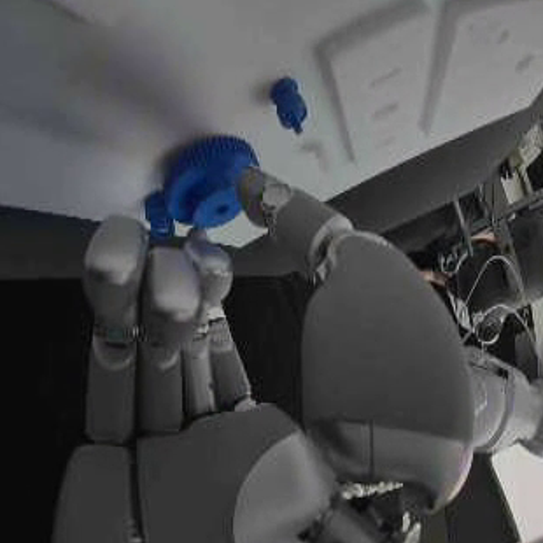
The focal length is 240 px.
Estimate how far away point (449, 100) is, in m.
0.12
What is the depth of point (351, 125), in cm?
12.6
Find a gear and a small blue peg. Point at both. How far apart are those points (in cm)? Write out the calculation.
Gear: pixel (205, 179), depth ≈ 12.2 cm
Small blue peg: pixel (291, 102), depth ≈ 9.3 cm
Offset across the image ≈ 4.7 cm
Depth offset = 12.2 - 9.3 = 2.9 cm
Distance = sqrt(offset across the image^2 + depth offset^2) = sqrt(4.7^2 + 2.9^2) = 5.5 cm
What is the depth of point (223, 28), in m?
0.07
